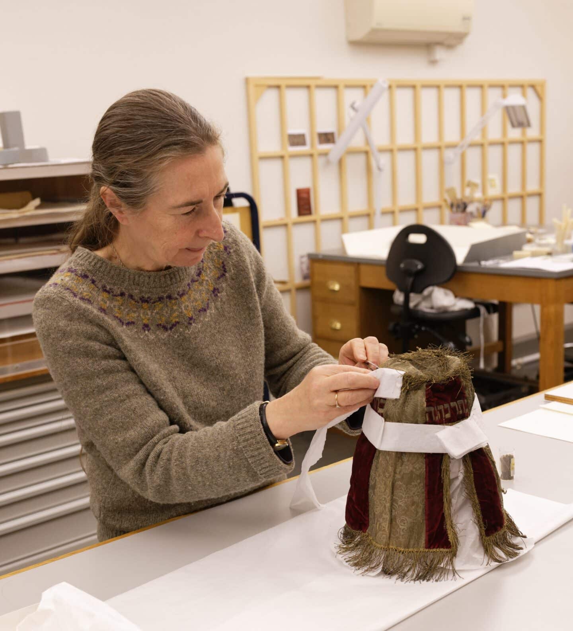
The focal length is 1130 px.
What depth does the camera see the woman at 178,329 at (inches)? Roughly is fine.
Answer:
It's about 61 inches away.
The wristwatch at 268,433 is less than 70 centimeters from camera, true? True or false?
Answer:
false
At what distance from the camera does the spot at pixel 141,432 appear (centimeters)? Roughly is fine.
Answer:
145 centimeters or so.
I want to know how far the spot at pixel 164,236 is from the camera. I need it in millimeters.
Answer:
Depth: 1486 millimeters.
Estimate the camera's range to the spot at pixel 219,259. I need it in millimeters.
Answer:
Its depth is about 1608 millimeters.
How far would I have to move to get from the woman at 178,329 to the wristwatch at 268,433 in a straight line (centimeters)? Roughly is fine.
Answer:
22 centimeters
